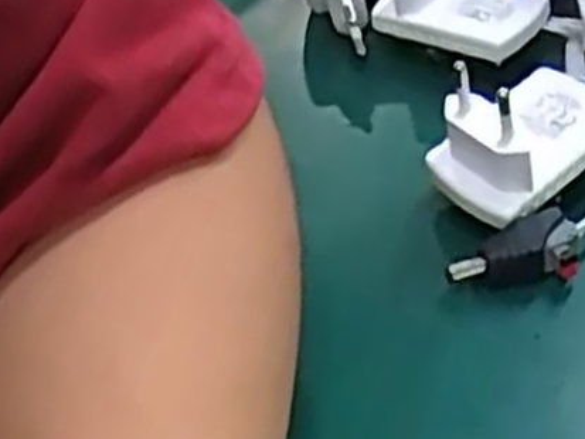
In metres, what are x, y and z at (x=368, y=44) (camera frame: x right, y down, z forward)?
(0.029, -0.066, 0.409)

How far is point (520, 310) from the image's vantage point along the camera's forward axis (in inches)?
12.73

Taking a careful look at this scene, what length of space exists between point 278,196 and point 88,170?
54mm

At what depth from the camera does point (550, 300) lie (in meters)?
0.323

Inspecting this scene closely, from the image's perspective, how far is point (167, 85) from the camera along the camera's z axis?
0.880 feet

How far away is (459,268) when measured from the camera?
1.061ft

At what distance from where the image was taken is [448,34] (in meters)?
0.388

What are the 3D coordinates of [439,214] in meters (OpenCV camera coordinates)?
(0.047, -0.002, 0.347)

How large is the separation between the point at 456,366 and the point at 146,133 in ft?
0.369

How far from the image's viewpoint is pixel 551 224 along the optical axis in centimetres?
32.3

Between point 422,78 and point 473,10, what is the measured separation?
31 millimetres

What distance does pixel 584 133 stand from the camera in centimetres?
33.9

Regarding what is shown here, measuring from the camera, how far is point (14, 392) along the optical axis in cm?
25.8

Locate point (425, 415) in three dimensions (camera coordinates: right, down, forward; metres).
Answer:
(0.038, 0.054, 0.306)

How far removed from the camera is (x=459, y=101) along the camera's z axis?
0.331 m

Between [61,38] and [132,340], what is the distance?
0.230ft
